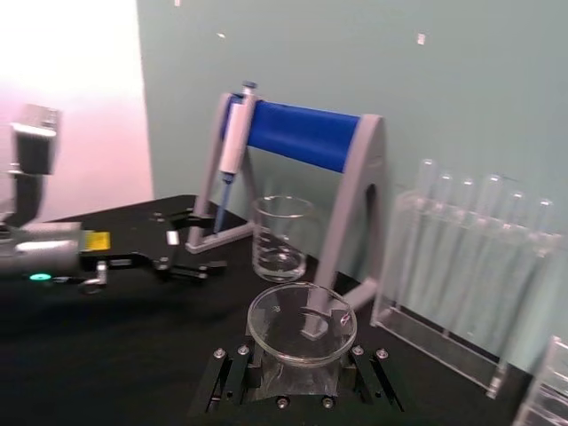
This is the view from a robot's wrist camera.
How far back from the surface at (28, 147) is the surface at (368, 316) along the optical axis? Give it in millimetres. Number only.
231

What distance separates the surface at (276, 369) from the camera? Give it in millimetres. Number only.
136

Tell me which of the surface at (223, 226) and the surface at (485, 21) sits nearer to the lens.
surface at (485, 21)

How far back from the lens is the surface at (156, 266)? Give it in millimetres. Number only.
364

